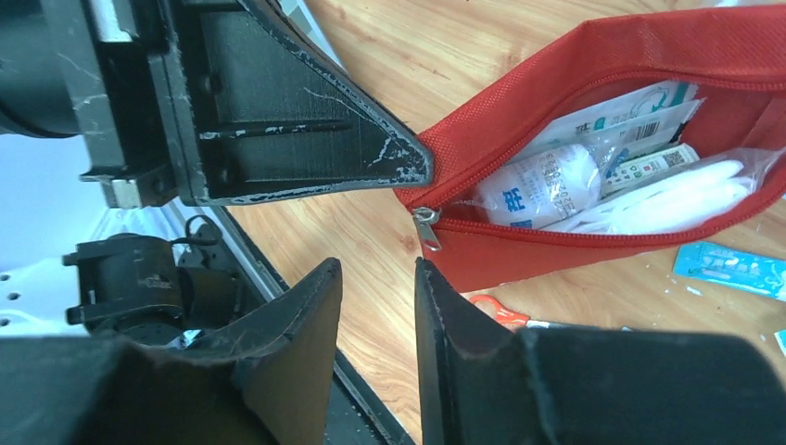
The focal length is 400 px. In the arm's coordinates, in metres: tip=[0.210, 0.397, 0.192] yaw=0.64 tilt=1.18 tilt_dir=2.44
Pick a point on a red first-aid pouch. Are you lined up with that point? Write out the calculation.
Red first-aid pouch: at (716, 48)
Where the gripper would land if lowered vertically: (496, 293)
Offset right in the image ≈ 0.123 m
Offset up in the image ≈ 0.082 m
Image right, in the arm's axes = (cos(yaw), sin(yaw)) = (cos(0.64), sin(0.64)) = (0.802, 0.597)
Image up, in the arm's axes = (-sin(yaw), cos(yaw)) = (-0.597, 0.802)
Move = offset right × image right + offset up × image up = 0.123 × (0.802, 0.597) + 0.082 × (-0.597, 0.802) = (0.050, 0.139) m
Goal = tip + move = (0.210, 0.397) + (0.050, 0.139) = (0.260, 0.536) m
Length of the move = √(0.050² + 0.139²) = 0.148 m
Lined up (within 0.02 m)? 0.148 ≥ 0.02, so no
